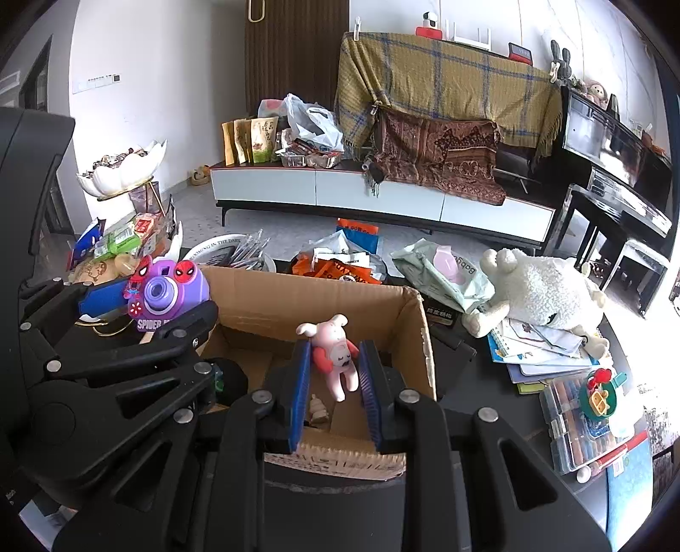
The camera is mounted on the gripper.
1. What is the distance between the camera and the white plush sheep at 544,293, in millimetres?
298 mm from the camera.
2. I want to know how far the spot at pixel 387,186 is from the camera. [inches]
47 in, roughly.
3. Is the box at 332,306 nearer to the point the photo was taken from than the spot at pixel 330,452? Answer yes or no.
No.
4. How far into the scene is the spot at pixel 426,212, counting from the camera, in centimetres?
It's about 122 cm away.
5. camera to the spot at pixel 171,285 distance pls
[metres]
It's about 0.13 m away.
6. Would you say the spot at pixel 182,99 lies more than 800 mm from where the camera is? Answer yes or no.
Yes.
